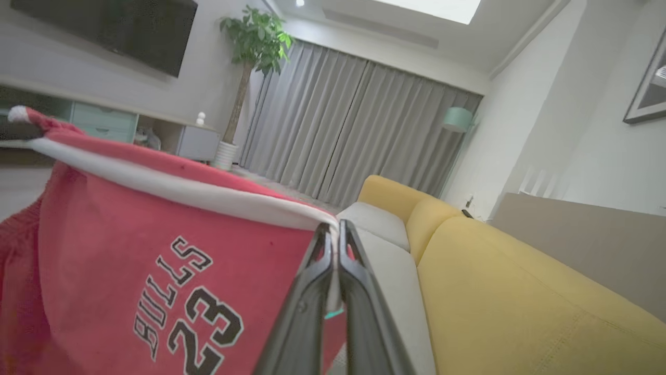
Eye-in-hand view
Q: the depth at the spot at [356, 147]?
1) 667 cm
2) 360 cm
A: 2
Q: Determine whether the spot at [432, 110] is positioned farther from the camera than the spot at [207, 44].
1) Yes
2) No
A: 1
Q: Compare the depth of the spot at [145, 123] and the spot at [366, 84]; which is closer to the camera?
1) the spot at [366, 84]
2) the spot at [145, 123]
A: 2
Q: what is distance of the spot at [463, 67] to the camera
1) 315 cm
2) 573 cm
A: 1
Q: What distance is there between the spot at [207, 44] and the spot at [432, 110]?
1) 386 cm
2) 276 cm
A: 2
Q: The spot at [337, 207]: less than 300 cm from camera?
1) No
2) Yes
A: 1
